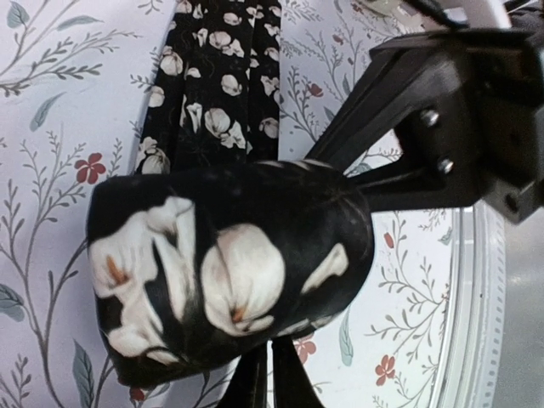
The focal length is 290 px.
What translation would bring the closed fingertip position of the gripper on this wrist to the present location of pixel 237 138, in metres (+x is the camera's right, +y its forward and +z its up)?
(-0.015, 0.036, 0.080)

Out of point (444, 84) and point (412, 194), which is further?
point (412, 194)

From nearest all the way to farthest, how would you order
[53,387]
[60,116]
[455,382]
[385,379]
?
[53,387] < [60,116] < [385,379] < [455,382]

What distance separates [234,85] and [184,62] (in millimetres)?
29

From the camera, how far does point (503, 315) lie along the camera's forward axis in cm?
22.3

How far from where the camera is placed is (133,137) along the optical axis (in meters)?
0.119

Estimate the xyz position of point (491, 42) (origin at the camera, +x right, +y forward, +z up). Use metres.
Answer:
(0.076, 0.069, 0.054)

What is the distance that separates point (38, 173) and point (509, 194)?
0.183 metres

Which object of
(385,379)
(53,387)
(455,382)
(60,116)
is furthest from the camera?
(455,382)

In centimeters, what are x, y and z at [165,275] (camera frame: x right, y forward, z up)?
(-1.6, 4.1, -1.2)

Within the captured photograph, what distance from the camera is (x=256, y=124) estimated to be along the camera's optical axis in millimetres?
141

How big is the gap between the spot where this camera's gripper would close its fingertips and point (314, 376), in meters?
0.048

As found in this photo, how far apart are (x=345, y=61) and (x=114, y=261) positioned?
0.228 m

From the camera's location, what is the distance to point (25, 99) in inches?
3.85

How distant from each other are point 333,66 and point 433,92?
0.448 feet

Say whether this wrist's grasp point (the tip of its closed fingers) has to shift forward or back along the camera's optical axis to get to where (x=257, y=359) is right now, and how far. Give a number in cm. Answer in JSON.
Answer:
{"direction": "back", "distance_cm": 1.9}

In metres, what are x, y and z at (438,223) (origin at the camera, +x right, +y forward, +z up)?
(0.134, 0.203, -0.018)

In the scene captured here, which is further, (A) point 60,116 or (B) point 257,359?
(A) point 60,116

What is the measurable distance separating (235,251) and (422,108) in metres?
0.080

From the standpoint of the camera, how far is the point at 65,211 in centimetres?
9.6

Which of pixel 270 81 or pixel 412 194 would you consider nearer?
pixel 412 194

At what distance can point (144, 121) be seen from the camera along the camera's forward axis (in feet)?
0.395

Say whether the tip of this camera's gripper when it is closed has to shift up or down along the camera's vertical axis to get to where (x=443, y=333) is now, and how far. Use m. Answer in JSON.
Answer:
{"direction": "down", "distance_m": 0.046}

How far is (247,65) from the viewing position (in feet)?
0.483

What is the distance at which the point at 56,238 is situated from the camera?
0.092m

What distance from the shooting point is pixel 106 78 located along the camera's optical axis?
0.120 m

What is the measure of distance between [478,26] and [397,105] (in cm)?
5.4
